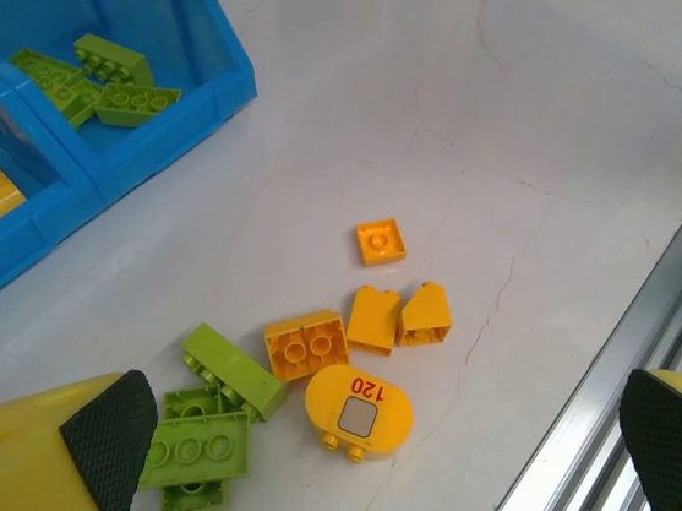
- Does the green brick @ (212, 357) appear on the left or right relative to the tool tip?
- The green brick @ (212, 357)? left.
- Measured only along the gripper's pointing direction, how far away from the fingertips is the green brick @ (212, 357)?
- Approximately 5.8 in.
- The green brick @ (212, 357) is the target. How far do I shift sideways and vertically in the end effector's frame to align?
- It's 3.9 in left and 4.8 in down in the gripper's frame.
